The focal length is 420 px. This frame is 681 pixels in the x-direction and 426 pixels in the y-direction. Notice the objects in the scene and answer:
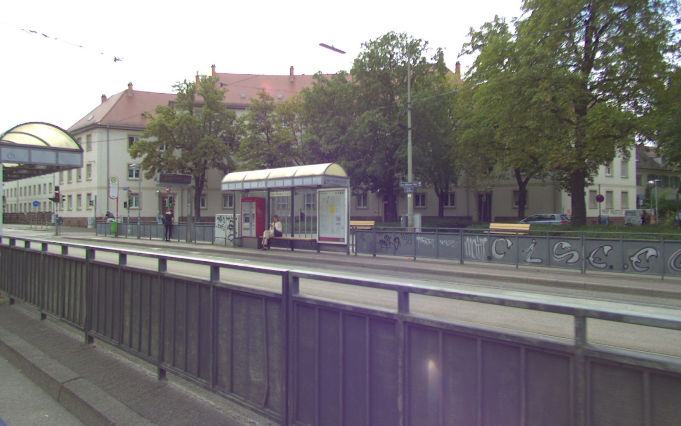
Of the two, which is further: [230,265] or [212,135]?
[212,135]

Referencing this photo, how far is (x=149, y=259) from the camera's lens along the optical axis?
45.2 feet

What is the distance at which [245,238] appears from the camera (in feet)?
54.6

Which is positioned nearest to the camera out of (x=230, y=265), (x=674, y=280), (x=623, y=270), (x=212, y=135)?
(x=674, y=280)

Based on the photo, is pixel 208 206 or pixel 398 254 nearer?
pixel 398 254

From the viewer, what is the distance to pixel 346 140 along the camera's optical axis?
28325mm

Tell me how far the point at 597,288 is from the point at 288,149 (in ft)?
92.3

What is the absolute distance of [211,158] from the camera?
123 feet

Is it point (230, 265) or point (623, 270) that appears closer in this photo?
point (623, 270)

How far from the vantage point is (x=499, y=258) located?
1119 cm

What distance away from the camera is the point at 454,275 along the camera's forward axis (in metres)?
9.71

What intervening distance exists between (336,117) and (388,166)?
195 inches

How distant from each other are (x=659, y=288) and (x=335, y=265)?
272 inches

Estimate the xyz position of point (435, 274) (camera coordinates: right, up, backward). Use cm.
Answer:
(219, -138, -996)

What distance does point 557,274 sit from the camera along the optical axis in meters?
9.51

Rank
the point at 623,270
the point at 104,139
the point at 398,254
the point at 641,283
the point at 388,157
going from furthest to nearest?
1. the point at 104,139
2. the point at 388,157
3. the point at 398,254
4. the point at 623,270
5. the point at 641,283

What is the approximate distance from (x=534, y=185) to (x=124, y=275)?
37966mm

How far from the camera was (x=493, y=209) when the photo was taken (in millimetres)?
41958

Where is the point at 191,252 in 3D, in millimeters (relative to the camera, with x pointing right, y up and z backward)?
(-5786, -1479, -15988)

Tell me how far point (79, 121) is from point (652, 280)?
185 ft

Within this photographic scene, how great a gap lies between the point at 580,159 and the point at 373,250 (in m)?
11.7

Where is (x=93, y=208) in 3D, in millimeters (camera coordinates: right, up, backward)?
(-25208, 443, -41395)

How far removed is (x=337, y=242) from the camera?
46.7ft
